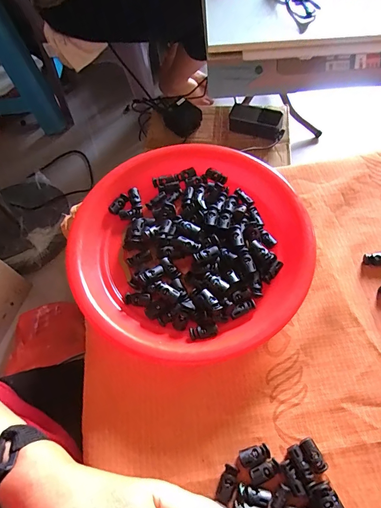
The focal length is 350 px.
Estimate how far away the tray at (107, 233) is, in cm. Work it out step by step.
Opposite edges: (66, 253), (316, 253)
True size ≈ 28.0 cm
Size in the image = 316 - 66 = 250 px
Depth = focal length * true size / size in the image = 350 * 28.0 / 250 = 39.2 cm
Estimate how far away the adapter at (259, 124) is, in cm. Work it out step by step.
Opposite edges: (229, 115), (282, 127)
True size ≈ 14.1 cm
Size in the image = sqrt((282 - 229)^2 + (127 - 115)^2) = 54 px
Depth = focal length * true size / size in the image = 350 * 14.1 / 54 = 91.4 cm
